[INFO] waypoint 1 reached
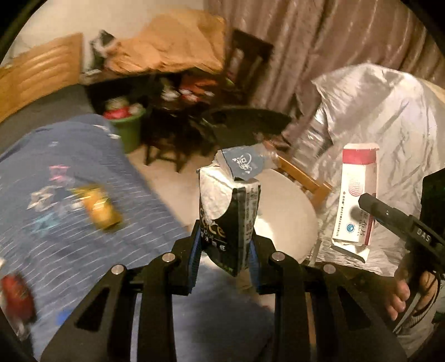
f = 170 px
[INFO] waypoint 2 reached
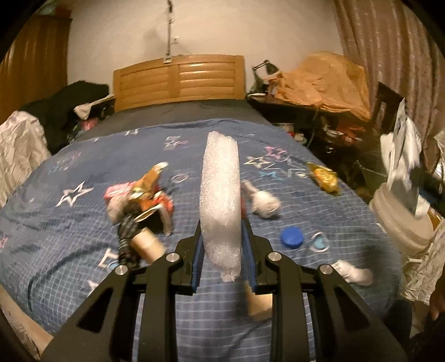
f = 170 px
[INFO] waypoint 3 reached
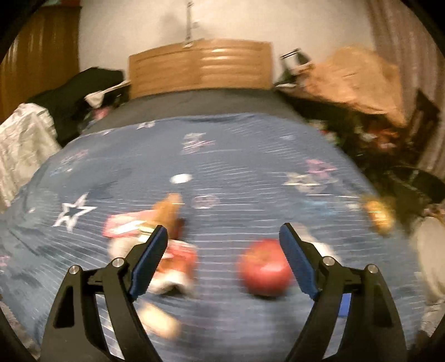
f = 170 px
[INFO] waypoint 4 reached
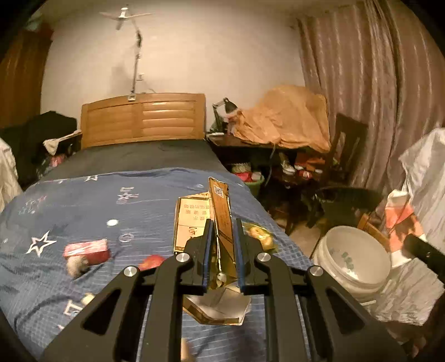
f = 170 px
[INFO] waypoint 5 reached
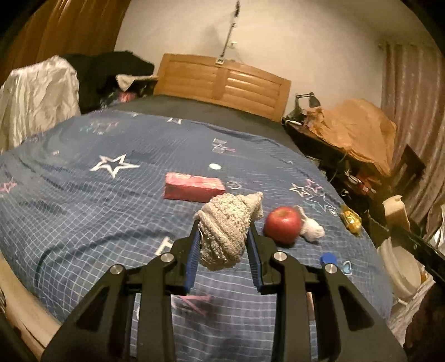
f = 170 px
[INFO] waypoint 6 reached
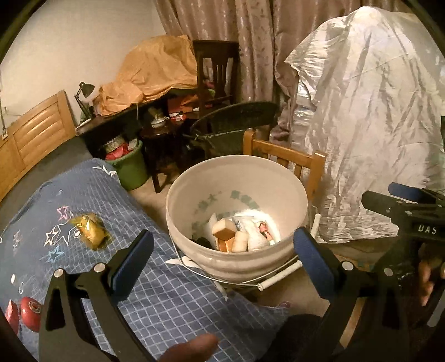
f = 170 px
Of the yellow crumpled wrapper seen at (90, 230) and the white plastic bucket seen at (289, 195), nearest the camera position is the yellow crumpled wrapper.
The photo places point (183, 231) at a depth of 351 millimeters.
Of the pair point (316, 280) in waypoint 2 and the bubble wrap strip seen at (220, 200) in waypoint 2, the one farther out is the bubble wrap strip seen at (220, 200) in waypoint 2.
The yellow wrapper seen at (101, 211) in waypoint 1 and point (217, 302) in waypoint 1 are 199 millimeters apart.
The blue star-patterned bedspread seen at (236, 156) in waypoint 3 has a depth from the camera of 485 millimeters.
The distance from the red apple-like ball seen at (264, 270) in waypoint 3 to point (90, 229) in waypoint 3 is 342 millimeters.
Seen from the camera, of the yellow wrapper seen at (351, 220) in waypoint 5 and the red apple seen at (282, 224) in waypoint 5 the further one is the yellow wrapper.
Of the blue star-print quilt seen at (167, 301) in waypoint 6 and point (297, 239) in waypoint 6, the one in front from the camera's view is point (297, 239) in waypoint 6.
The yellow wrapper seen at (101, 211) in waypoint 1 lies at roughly 198 millimeters from the camera.
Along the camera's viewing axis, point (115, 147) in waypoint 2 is 677 millimeters out.
